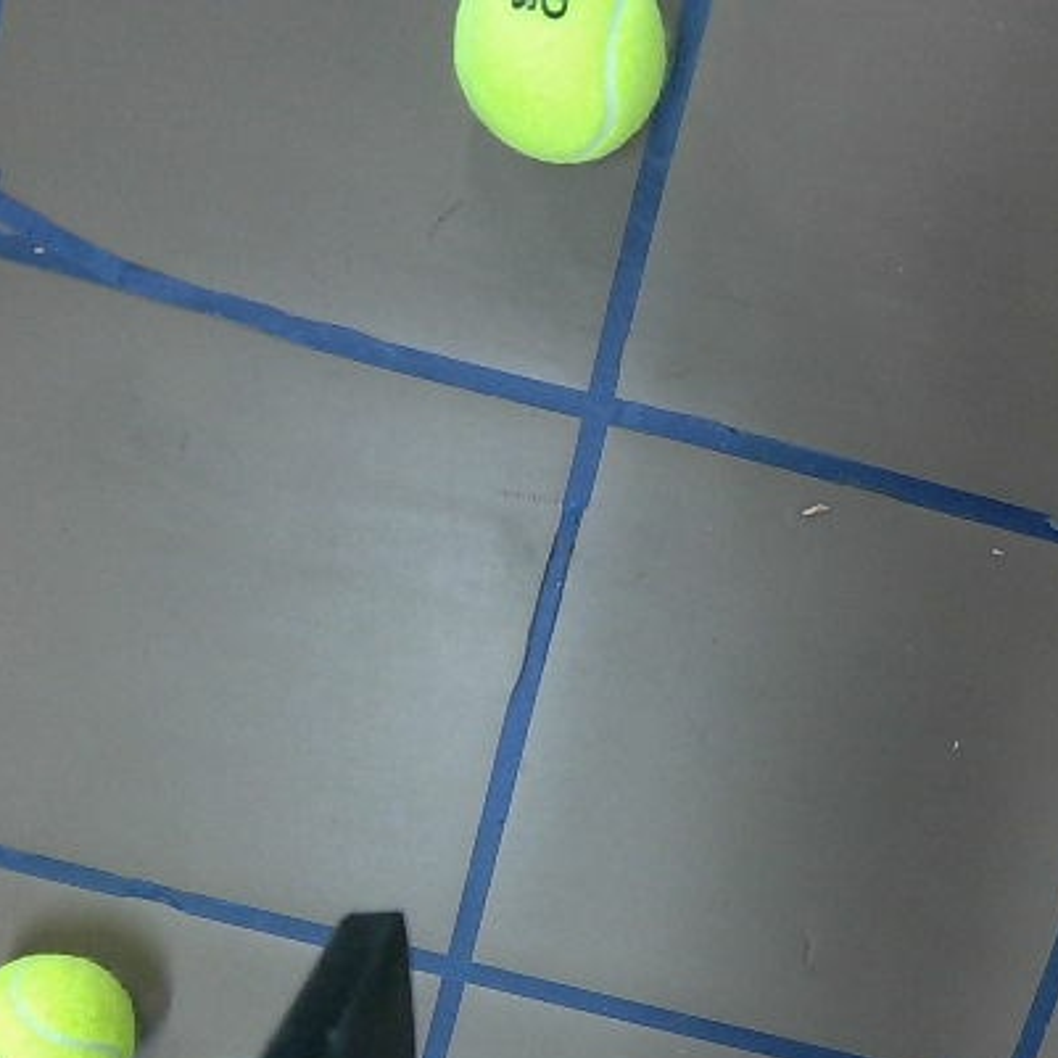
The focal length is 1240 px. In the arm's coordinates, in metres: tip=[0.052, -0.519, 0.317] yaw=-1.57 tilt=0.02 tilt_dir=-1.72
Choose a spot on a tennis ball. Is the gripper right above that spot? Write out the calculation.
Tennis ball: at (560, 77)
Where the gripper would land: (721, 556)
Error right in the picture ≈ -0.048 m
Error up in the picture ≈ 0.159 m
Picture right, in the arm's axes = (cos(yaw), sin(yaw)) = (cos(-1.57), sin(-1.57)) = (0.001, -1.000)
Picture up, in the arm's axes = (-sin(yaw), cos(yaw)) = (1.000, 0.001)
Move = error right · picture right + error up · picture up = -0.048 · (0.001, -1.000) + 0.159 · (1.000, 0.001) = (0.159, 0.048) m
Goal = tip + move = (0.052, -0.519) + (0.159, 0.048) = (0.211, -0.471) m
Distance to move = √(0.159² + 0.048²) = 0.166 m
Lined up (within 0.02 m)? 0.166 ≥ 0.02, so no
